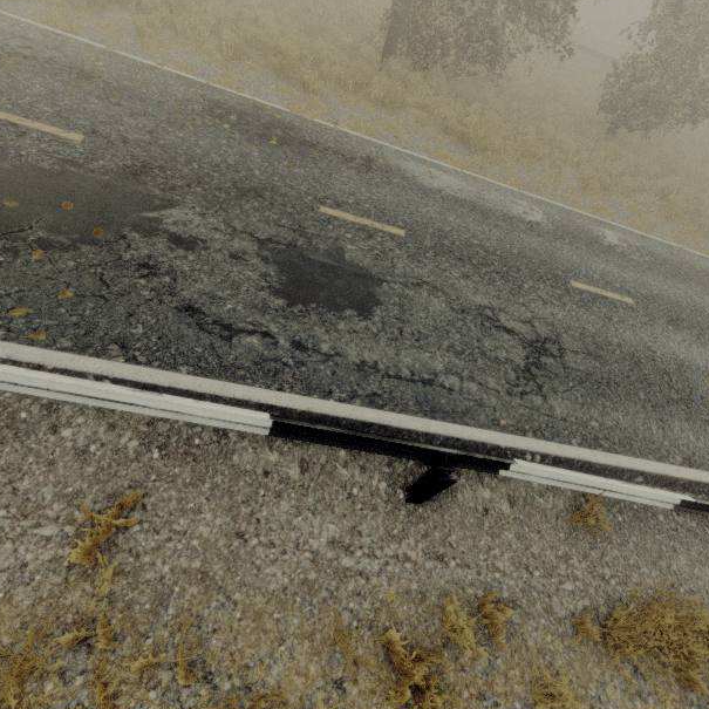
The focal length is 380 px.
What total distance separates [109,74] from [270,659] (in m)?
9.34

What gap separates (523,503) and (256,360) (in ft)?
11.7

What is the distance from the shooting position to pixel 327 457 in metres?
4.03

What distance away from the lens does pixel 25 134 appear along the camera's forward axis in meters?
5.27

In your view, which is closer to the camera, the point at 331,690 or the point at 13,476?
the point at 331,690

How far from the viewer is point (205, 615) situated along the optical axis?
2.97 meters

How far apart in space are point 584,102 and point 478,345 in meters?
19.5

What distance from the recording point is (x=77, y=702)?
2.51 meters

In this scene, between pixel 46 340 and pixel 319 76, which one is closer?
pixel 46 340

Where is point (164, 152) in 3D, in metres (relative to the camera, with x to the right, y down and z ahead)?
(-2.97, -3.15, 5.96)

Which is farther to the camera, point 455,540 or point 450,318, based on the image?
point 450,318

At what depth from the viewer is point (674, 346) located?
7.07 m

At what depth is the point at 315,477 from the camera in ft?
12.8

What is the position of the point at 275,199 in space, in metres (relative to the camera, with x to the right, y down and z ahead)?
(-1.26, -2.48, 6.09)

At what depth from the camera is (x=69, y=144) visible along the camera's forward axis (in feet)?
17.8

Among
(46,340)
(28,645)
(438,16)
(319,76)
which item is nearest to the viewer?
(28,645)

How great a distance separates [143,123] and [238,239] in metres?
3.03

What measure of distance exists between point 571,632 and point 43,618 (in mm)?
4644

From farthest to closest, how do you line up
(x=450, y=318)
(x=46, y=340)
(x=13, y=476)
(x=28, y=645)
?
(x=450, y=318) → (x=46, y=340) → (x=13, y=476) → (x=28, y=645)

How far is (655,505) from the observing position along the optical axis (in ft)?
14.8

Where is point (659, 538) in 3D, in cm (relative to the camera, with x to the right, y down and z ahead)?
(387, 234, 470)

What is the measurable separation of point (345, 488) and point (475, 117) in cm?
1265

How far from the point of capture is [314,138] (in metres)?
7.86
